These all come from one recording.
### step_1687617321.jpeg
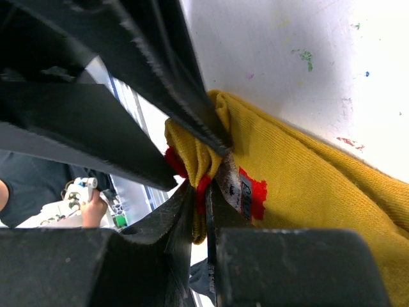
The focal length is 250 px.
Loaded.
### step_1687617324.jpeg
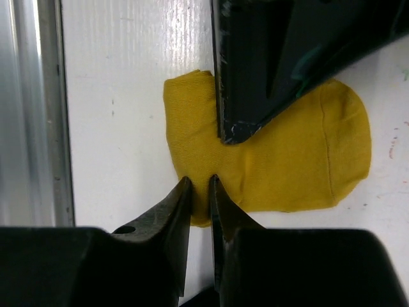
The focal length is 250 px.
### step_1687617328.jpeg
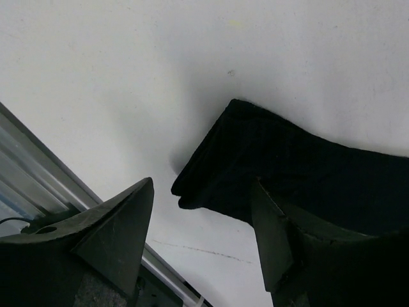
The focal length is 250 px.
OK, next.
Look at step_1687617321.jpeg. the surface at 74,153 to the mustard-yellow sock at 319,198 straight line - 3.6 inches
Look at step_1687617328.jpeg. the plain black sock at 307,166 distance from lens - 6.0 inches
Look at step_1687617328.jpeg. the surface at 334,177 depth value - 6.2 inches
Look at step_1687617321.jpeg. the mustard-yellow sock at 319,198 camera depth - 3.4 inches
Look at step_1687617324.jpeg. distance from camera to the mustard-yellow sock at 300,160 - 6.0 inches
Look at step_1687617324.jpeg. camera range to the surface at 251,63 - 3.9 inches
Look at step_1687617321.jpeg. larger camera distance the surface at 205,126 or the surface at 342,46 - The surface at 205,126
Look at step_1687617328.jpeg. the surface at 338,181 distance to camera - 6.2 inches
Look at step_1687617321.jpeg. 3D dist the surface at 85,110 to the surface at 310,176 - 3.7 inches
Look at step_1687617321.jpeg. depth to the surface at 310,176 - 3.4 inches
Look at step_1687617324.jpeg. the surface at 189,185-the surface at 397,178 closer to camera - The surface at 189,185
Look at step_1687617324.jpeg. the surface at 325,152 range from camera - 5.9 inches
